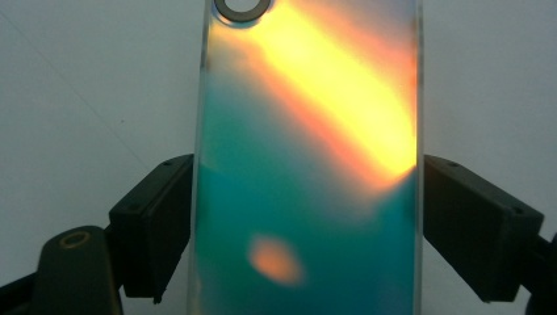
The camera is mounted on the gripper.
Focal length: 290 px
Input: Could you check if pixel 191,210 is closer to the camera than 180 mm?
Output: yep
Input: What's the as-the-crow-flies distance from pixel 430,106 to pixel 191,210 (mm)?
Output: approximately 128 mm
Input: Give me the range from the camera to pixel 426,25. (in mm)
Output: approximately 157 mm
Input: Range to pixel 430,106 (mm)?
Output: approximately 146 mm
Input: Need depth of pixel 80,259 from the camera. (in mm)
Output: approximately 55 mm
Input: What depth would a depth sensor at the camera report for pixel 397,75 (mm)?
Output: approximately 83 mm
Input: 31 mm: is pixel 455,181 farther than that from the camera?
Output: yep
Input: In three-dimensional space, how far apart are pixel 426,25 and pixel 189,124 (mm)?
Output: approximately 141 mm
